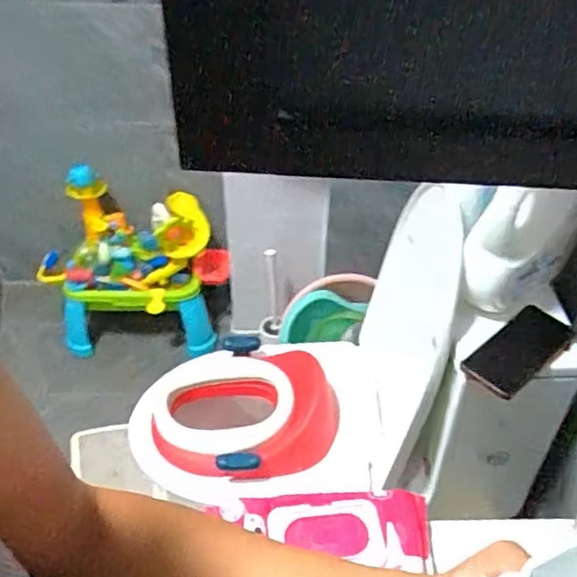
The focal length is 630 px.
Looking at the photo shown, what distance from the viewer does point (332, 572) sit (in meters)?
0.32

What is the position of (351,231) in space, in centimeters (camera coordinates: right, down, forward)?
(15.1, -13.1, 151.7)

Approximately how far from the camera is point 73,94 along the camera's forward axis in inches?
62.30

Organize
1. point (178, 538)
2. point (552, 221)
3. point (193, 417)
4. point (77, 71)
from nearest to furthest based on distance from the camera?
point (178, 538) → point (552, 221) → point (193, 417) → point (77, 71)

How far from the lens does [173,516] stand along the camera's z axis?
1.154 feet

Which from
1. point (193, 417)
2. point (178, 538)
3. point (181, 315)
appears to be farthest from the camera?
point (181, 315)

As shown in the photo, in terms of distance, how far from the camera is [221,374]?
1130 mm

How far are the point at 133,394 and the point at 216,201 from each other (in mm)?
618

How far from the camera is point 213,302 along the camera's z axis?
5.747 ft

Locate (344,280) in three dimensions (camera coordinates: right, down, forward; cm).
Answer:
(13.7, -1.7, 154.3)

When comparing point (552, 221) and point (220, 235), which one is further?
point (220, 235)

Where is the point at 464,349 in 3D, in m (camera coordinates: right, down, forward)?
(0.227, 0.080, 0.800)

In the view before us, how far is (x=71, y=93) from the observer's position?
158.3 centimetres

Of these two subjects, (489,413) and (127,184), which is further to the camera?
(127,184)

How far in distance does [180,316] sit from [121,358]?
0.22 meters

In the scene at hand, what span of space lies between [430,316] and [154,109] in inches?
36.62

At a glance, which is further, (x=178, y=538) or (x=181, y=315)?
(x=181, y=315)

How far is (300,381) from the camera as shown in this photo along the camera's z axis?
3.558 ft

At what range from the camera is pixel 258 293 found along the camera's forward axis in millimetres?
1703

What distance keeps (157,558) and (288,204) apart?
4.234 ft

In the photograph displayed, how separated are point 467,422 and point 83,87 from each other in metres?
1.23

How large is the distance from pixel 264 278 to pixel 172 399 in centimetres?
60.4

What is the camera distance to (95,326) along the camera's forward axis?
1.83 meters
